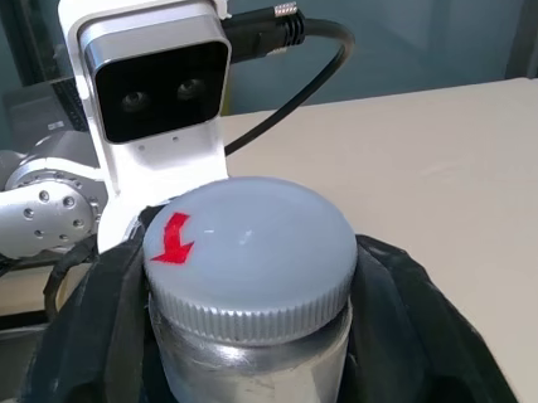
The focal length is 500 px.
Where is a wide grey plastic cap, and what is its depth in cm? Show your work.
Location: (252, 256)
Endpoints: (145, 261), (355, 261)
Span in the image = 355 - 145 = 210 px
Physical span ≈ 4.8 cm
Depth = focal length · physical span / span in the image = 500 · 4.8 / 210 = 11.4 cm
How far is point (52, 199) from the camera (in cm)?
23.2
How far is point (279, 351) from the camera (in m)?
0.11
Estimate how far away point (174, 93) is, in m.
0.18
